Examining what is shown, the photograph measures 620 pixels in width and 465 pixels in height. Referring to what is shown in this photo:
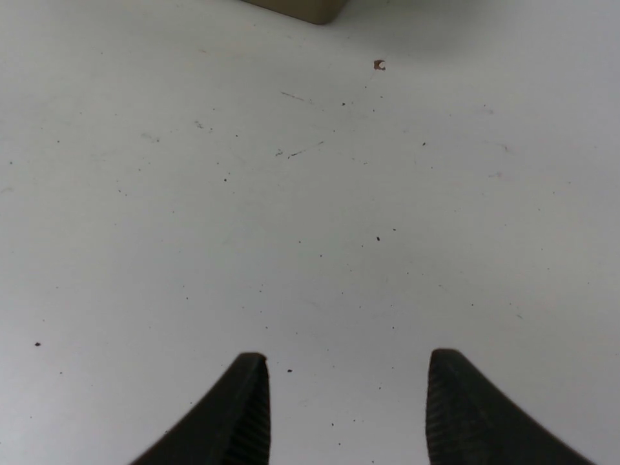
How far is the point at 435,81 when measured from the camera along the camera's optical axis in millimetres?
393

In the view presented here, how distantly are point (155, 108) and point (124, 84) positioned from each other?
0.101 ft

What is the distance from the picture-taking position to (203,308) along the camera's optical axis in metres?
0.30

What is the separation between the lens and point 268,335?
0.29 metres

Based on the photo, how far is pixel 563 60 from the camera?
407mm

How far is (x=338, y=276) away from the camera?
0.31 metres

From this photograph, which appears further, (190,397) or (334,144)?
(334,144)

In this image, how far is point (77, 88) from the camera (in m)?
0.38

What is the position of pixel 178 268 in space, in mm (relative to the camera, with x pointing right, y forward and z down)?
(-70, 313, 19)

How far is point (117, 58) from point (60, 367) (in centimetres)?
21.5

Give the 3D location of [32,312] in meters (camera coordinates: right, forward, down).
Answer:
(-0.138, 0.299, 0.040)

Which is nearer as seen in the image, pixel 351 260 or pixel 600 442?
pixel 600 442

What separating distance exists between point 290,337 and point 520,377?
114 mm

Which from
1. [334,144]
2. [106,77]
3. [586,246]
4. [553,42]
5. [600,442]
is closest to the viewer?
[600,442]

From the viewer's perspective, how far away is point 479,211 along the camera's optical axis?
1.100ft

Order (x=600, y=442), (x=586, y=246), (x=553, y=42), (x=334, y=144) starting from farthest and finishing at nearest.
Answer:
(x=553, y=42), (x=334, y=144), (x=586, y=246), (x=600, y=442)

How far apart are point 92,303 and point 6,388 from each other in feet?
0.18

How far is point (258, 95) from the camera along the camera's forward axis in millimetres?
383

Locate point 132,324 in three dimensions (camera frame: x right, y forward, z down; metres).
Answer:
(-0.088, 0.296, 0.046)

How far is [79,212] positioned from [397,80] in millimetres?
216

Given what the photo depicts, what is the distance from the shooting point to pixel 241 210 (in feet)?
1.09

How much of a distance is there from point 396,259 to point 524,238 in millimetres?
74

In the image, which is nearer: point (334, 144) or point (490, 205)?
point (490, 205)
